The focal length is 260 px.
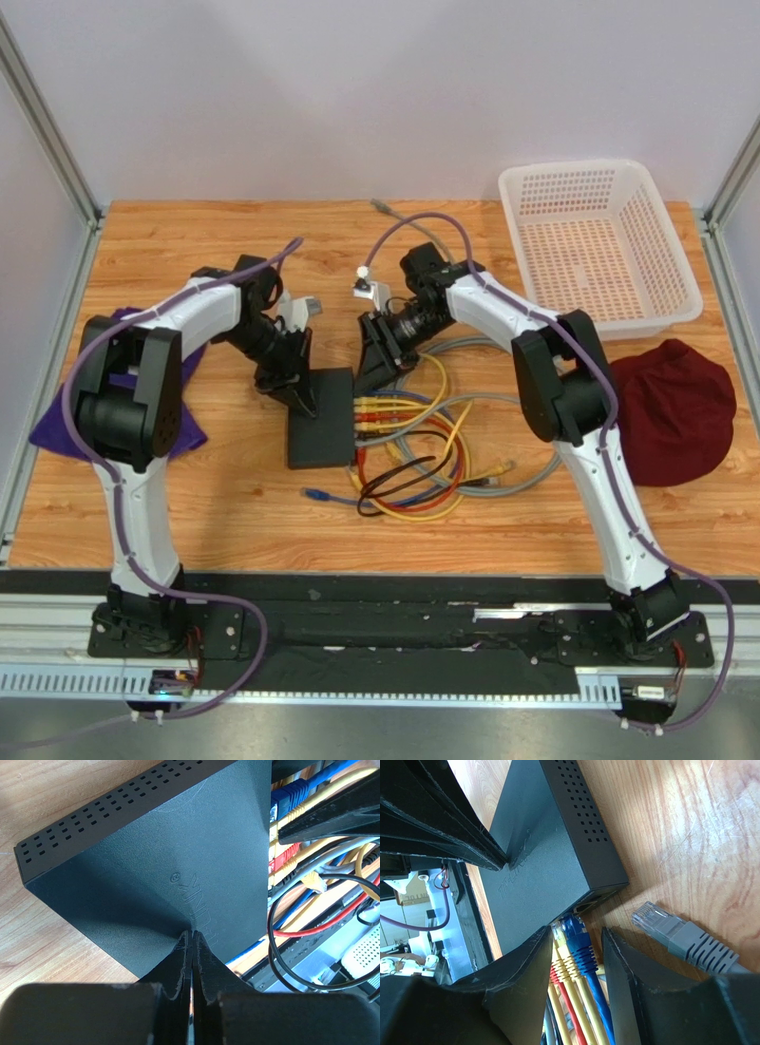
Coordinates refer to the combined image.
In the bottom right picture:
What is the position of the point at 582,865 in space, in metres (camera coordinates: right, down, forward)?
(0.006, -0.017, 0.116)

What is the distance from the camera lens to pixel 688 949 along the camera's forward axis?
95mm

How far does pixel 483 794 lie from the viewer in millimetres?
282

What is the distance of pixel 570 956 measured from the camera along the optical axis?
150mm

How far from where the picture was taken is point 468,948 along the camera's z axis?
0.50 metres

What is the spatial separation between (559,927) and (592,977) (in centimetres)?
3.5

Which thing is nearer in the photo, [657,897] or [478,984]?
[478,984]

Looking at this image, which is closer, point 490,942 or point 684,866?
point 684,866

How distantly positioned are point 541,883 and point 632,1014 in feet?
0.32

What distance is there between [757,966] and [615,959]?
2.00 inches

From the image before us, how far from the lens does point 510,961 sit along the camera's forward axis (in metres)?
0.09

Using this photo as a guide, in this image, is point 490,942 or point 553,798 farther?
point 490,942

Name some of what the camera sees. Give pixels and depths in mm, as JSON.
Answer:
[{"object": "blue plug", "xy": [579, 935], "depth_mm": 144}, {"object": "yellow plug", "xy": [559, 936], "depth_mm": 154}]

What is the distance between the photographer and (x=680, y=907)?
4.26 inches

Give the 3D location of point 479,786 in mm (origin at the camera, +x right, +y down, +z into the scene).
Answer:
(-101, -131, 289)

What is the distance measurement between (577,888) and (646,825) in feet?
0.14

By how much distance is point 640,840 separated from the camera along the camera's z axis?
119mm

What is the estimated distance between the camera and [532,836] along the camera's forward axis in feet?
0.49
